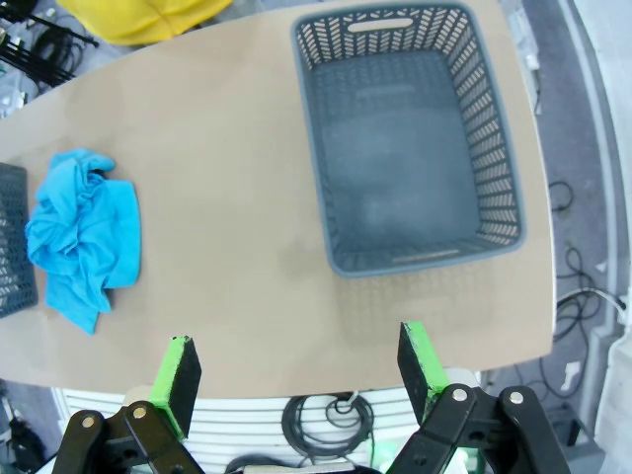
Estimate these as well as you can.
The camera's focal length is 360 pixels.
### Report the depth value at pixel (589, 197). (Unit: cm)
About 124.5 cm.

### Is pixel (545, 325) nearer the camera than pixel (461, 259), or is it the reverse?
Pixel (461, 259).

### distance from camera to pixel (461, 323) (cm)?
About 48.3 cm.

